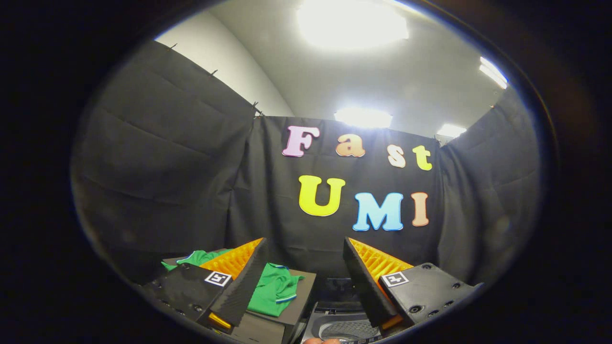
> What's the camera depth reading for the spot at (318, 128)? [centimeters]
116.4 centimetres.
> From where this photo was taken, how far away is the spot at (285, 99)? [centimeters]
213.8 centimetres.
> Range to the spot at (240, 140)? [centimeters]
101.8 centimetres.
